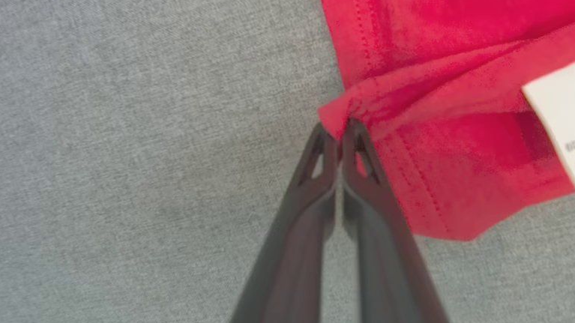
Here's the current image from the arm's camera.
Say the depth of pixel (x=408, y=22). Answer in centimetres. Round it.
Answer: Approximately 12 cm.
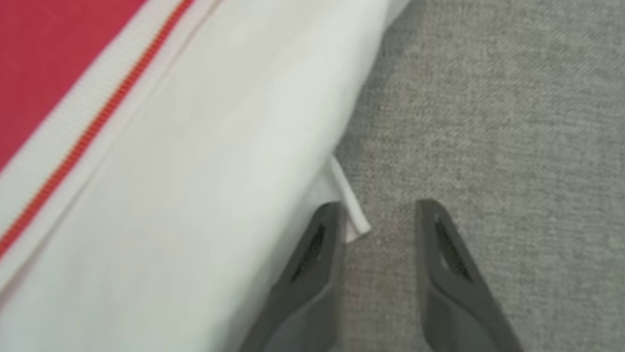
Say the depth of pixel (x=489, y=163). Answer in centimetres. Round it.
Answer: Approximately 10 cm.
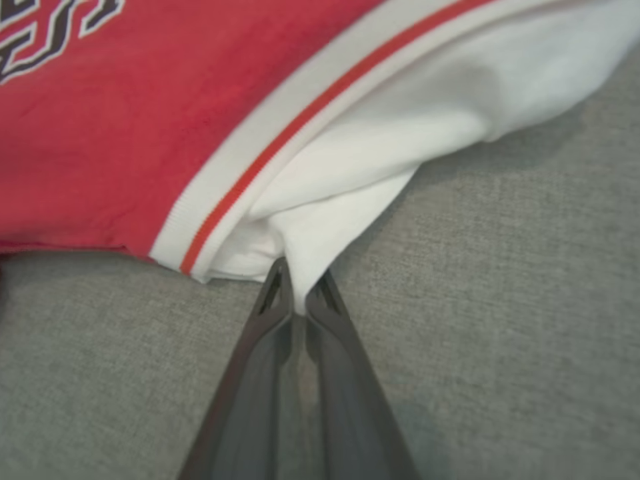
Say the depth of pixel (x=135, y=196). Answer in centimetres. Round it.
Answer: Approximately 9 cm.
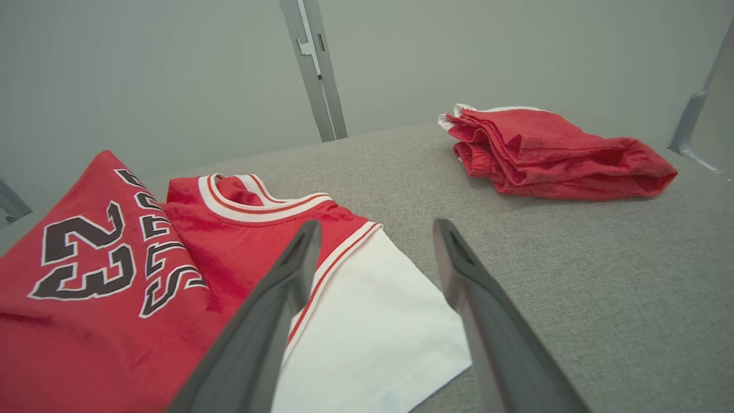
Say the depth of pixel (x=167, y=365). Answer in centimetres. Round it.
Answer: Approximately 18 cm.
